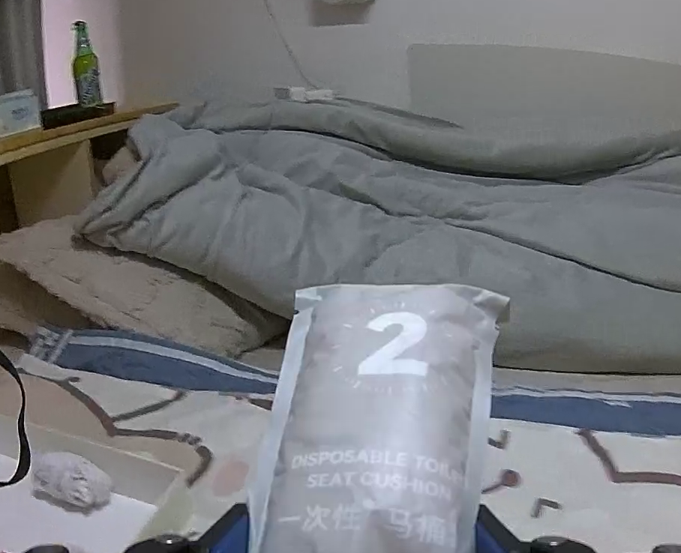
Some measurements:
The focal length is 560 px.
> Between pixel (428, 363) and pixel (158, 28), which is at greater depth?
Pixel (158, 28)
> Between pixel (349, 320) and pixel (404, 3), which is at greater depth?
Pixel (404, 3)
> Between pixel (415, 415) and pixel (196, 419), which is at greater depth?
Pixel (196, 419)
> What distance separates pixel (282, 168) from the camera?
33.1 inches
